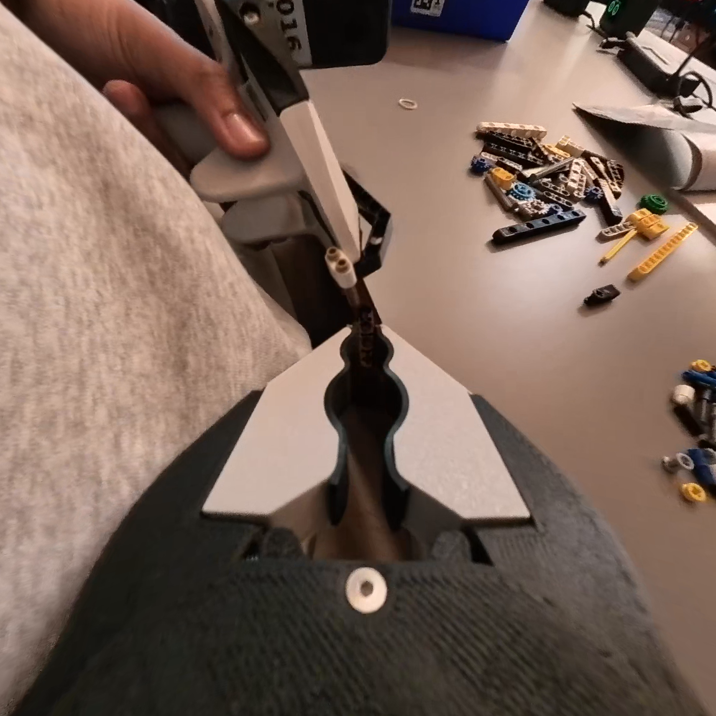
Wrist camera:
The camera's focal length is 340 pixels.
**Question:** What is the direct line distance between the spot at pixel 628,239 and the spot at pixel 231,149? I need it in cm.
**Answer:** A straight line from the spot at pixel 628,239 to the spot at pixel 231,149 would be 27.0 centimetres long.

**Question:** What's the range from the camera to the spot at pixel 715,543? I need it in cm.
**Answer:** In camera coordinates, the spot at pixel 715,543 has a depth of 13.7 centimetres.

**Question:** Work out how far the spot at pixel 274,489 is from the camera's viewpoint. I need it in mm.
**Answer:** The distance from the camera to the spot at pixel 274,489 is 69 millimetres.

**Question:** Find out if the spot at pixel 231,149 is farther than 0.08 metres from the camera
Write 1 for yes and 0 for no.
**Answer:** 1

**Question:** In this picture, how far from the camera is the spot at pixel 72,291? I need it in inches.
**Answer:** The distance from the camera to the spot at pixel 72,291 is 2.7 inches.

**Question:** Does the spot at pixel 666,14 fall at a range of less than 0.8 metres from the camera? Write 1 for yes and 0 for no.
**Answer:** 0

